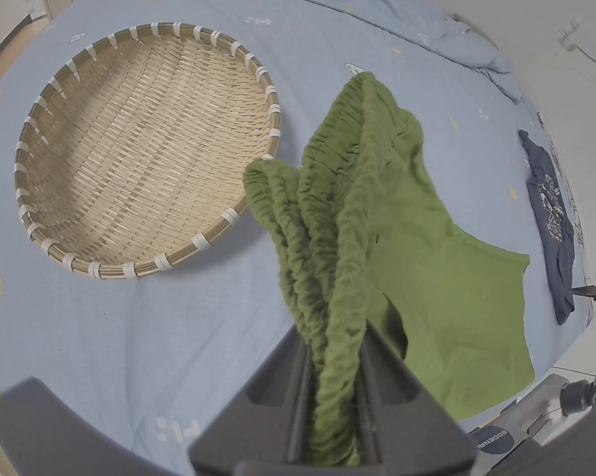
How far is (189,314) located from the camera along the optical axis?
0.199m

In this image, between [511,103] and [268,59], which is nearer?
[268,59]

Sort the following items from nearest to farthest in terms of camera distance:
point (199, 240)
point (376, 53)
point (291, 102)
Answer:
point (199, 240) → point (291, 102) → point (376, 53)

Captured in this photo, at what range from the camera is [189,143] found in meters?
0.228

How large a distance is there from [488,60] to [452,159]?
0.679 m

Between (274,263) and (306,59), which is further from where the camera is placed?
(306,59)

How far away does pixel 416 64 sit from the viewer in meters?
0.372

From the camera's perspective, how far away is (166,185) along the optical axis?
8.43 inches

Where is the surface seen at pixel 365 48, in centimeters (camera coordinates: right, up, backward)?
(13.3, 40.5, -34.1)

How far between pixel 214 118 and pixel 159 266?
7.28 inches

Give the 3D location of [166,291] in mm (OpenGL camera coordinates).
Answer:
(-130, -54, -198)

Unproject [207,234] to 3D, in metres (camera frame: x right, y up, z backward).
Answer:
(-0.065, 0.002, -0.152)

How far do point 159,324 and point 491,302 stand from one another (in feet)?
1.493

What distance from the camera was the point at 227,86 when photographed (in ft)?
0.720

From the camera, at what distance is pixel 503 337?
25.3 cm

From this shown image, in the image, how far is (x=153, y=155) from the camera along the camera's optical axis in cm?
21.7

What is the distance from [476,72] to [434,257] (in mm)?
816

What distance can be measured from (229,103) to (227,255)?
17.7 cm

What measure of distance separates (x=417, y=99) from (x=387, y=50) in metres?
0.167

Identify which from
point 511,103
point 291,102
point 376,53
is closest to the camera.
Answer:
point 291,102

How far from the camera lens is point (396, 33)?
393 mm

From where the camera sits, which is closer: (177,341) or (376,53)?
(177,341)

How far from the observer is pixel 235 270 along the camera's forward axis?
215 millimetres
